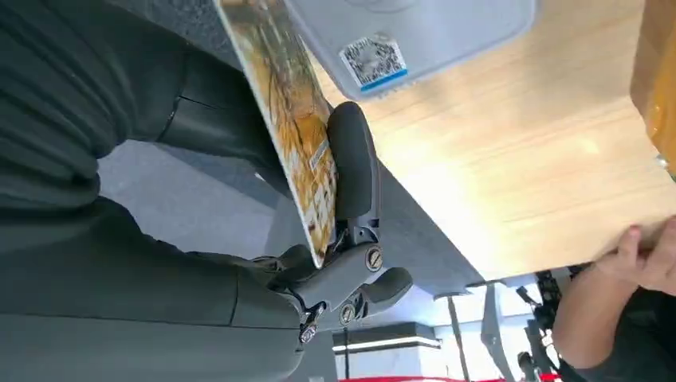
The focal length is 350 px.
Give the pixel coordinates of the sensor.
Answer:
[414, 36]

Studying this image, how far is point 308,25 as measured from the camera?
159 millimetres

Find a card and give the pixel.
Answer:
(296,131)

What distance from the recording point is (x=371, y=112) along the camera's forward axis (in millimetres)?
225

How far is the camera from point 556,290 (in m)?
1.74
